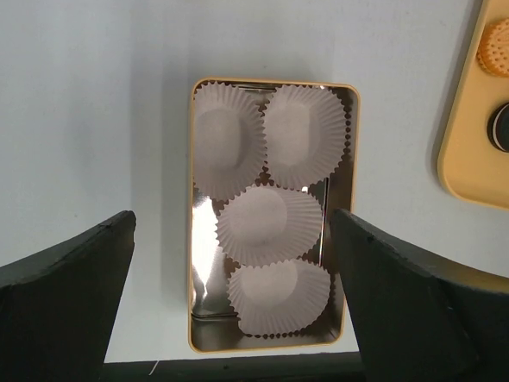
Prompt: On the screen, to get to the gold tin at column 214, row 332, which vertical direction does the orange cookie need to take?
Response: down

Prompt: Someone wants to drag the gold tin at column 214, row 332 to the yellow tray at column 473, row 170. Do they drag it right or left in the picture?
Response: right

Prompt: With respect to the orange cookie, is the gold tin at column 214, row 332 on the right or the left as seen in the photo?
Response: left

